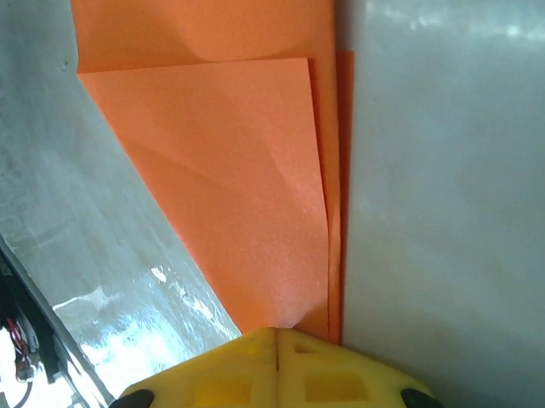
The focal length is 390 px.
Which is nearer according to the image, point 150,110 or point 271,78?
point 271,78

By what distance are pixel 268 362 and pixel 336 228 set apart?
1.12 inches

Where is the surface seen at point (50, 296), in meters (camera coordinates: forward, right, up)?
(0.260, -0.149, -0.062)

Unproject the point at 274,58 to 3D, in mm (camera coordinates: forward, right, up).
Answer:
(69, 0, 26)

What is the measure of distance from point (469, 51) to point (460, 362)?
0.156ft

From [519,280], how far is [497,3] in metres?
0.036

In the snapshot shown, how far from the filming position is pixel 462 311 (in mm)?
60

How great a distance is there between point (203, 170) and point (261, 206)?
0.019 metres

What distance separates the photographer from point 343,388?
7.2cm

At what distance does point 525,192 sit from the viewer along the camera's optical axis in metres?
0.050

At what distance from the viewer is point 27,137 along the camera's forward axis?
19.7 centimetres

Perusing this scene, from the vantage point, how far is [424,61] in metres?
0.054

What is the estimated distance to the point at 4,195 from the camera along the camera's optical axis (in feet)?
0.903

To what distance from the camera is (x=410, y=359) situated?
0.228 feet

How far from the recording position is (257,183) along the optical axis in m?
0.083

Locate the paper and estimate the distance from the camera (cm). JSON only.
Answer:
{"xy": [222, 159], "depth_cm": 8.8}

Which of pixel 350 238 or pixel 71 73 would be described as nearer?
pixel 350 238

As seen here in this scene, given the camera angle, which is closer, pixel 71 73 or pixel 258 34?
pixel 258 34
